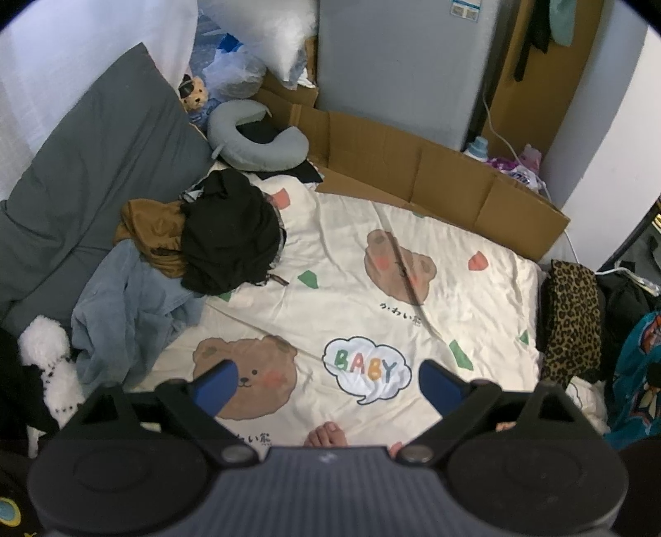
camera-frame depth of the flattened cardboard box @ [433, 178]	0.785 m
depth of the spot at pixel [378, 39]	0.579 m
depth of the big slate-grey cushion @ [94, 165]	0.489 m
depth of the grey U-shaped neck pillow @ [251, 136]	0.785 m
